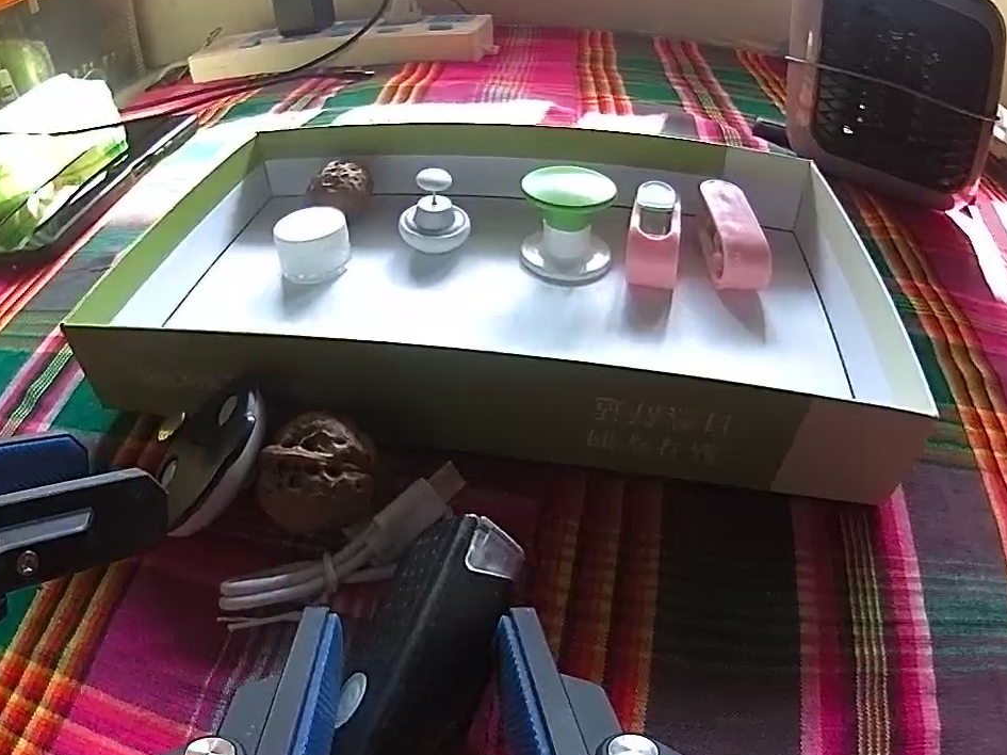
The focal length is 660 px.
If you swept your gaze across the photo from one side edge to the other, which edge, left or right, should you start from to reach the black-and-grey round mouse as early as possible?
left
In a selfie-style mirrored version of this photo, is the brown ball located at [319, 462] on the right side?
yes
The black-and-grey round mouse sits toward which compass direction, east or west, if this photo was taken with the camera level and looking south?
east
